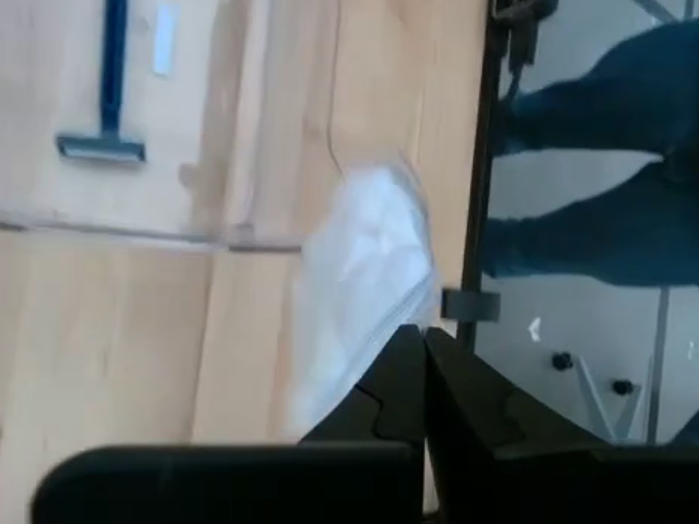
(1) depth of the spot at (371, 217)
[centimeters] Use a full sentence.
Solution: The range from the camera to the spot at (371, 217) is 35.8 centimeters.
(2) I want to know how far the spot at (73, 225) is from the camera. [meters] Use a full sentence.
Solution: From the lens, the spot at (73, 225) is about 0.268 meters away.
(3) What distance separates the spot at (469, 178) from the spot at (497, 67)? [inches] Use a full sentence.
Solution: The Euclidean distance from the spot at (469, 178) to the spot at (497, 67) measures 3.9 inches.
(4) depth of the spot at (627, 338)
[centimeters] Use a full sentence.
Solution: The spot at (627, 338) is at a depth of 187.2 centimeters.
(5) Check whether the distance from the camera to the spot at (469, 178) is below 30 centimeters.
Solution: no
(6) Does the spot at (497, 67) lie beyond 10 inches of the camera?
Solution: yes
